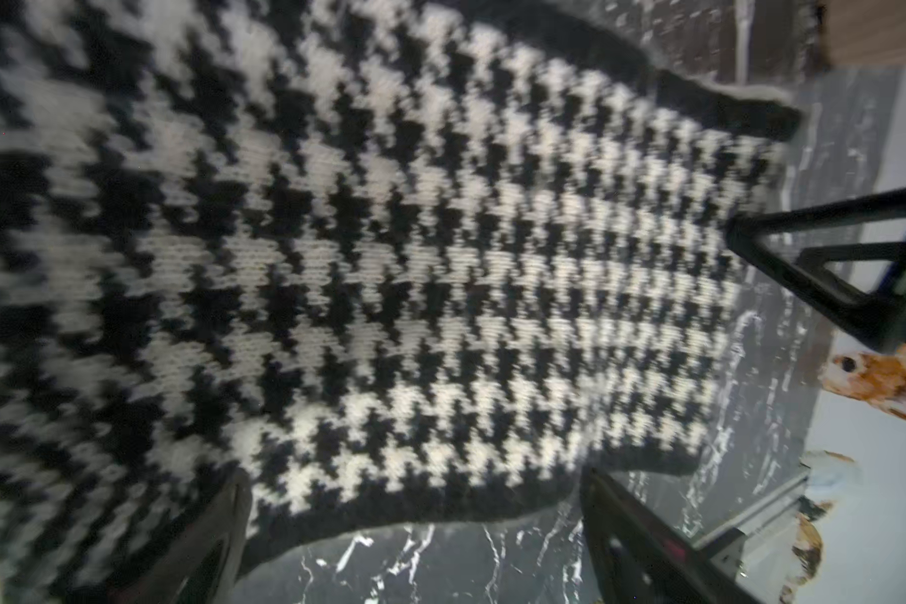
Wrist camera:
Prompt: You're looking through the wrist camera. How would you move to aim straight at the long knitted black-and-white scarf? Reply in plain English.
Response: Move the gripper 3.0 centimetres left and 4.9 centimetres up.

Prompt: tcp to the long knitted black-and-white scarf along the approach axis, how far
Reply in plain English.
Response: I'd say 5.4 centimetres.

